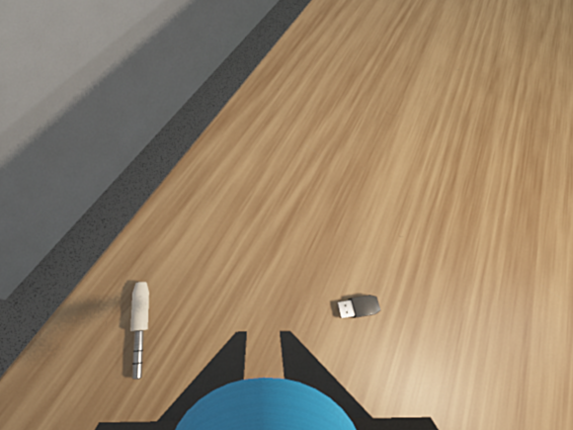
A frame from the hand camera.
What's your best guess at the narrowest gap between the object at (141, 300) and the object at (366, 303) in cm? 14.6
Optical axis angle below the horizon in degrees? 64
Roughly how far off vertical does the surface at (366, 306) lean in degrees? 90
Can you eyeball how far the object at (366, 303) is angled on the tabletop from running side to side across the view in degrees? 11
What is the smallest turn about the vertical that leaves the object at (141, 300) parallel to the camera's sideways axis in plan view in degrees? 83
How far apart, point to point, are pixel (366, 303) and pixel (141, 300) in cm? 17.4
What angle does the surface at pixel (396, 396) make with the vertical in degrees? 90
